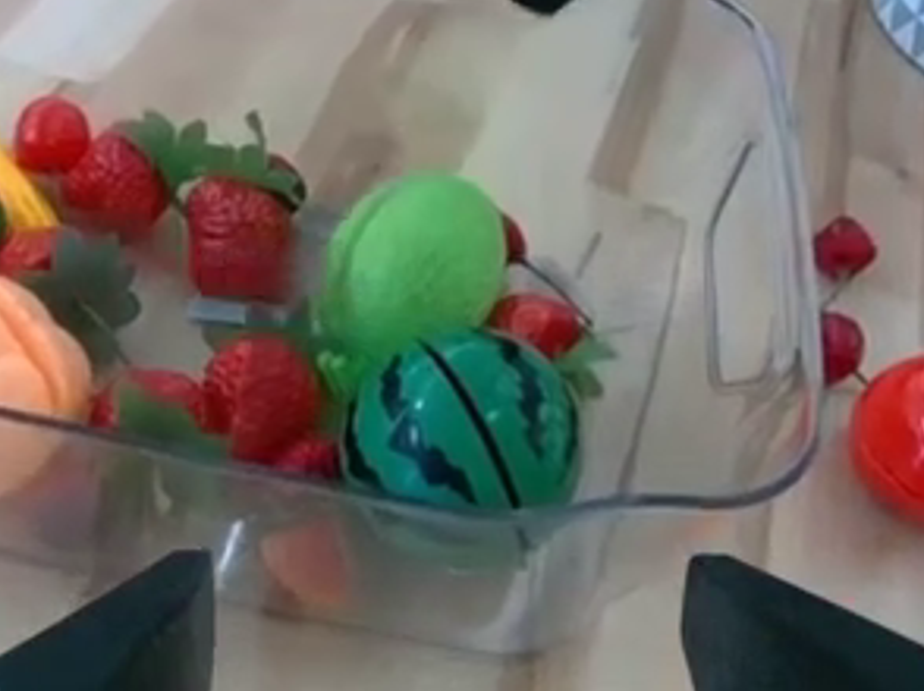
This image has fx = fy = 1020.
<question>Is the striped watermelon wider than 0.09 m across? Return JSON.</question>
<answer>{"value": false}</answer>
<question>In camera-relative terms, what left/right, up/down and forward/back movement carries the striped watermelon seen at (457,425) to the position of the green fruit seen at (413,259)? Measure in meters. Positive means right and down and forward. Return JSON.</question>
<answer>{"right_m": -0.008, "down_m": -0.046, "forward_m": 0.048}</answer>
